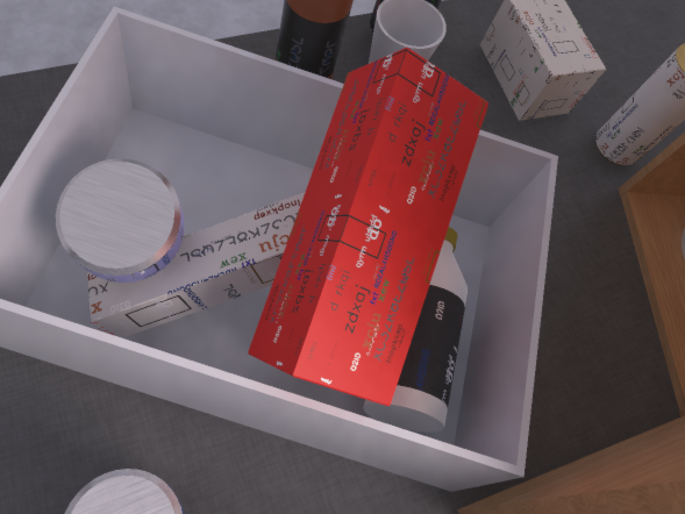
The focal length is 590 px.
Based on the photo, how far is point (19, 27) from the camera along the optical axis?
132.1 centimetres

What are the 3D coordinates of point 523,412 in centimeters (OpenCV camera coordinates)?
(11.8, 10.2, 39.5)

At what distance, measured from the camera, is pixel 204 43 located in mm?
476

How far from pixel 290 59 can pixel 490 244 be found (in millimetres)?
259

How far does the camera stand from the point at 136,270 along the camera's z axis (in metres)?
0.399

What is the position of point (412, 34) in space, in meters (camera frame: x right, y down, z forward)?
(0.073, -0.235, 0.637)

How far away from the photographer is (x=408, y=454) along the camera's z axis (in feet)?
1.328

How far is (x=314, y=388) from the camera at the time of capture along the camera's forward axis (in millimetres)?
491

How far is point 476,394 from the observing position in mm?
485

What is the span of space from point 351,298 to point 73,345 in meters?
0.192

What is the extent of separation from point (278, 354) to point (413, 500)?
0.671 ft

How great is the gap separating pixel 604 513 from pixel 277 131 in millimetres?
395

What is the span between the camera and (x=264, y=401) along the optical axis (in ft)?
1.256

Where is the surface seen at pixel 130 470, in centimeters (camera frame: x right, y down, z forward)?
(-12.0, 12.1, 32.9)

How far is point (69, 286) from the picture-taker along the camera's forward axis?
1.584ft

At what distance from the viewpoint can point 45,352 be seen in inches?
16.88

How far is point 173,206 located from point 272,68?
0.150 meters
